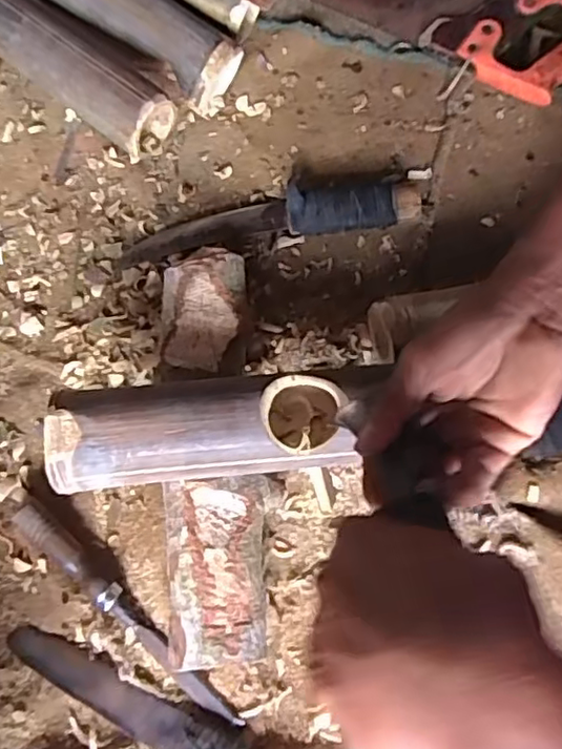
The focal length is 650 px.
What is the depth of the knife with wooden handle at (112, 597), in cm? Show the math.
Edges: (9, 500), (237, 728)
True size ≈ 25.9 cm
Size in the image = √((237 − 9)² + (728 − 500)²) = 322 px
Distance = focal length × true size / size in the image = 650 × 25.9 / 322 = 52.3 cm
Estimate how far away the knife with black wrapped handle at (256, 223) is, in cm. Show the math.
Edges: (133, 243), (427, 198)
True size ≈ 29.0 cm
Size in the image = √((427 − 133)² + (243 − 198)²) = 297 px
Distance = focal length × true size / size in the image = 650 × 29.0 / 297 = 63.5 cm
